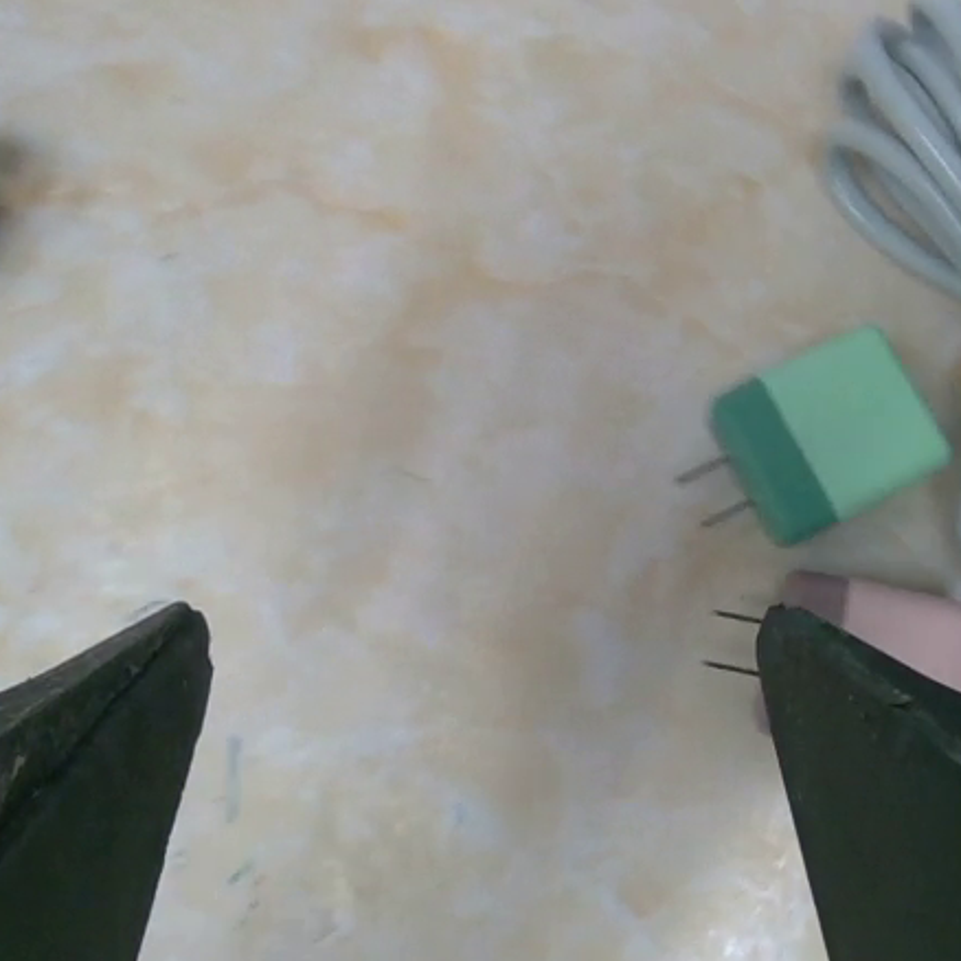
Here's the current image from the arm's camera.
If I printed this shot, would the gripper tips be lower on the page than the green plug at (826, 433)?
Yes.
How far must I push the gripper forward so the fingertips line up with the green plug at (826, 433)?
3.1 inches.
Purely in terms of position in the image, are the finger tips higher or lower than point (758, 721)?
Higher.
